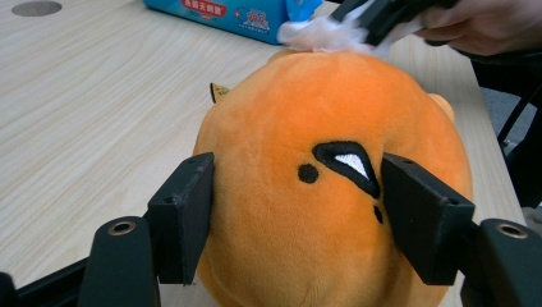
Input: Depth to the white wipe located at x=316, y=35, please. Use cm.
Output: The depth is 14.4 centimeters.
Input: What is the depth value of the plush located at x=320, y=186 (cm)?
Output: Looks like 8.2 centimeters.
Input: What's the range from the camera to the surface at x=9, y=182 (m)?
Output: The depth is 0.171 meters.
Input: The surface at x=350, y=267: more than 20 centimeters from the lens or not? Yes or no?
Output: no
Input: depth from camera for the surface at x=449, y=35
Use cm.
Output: Depth: 22.1 centimeters.
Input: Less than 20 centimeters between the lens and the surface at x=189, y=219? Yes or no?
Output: yes
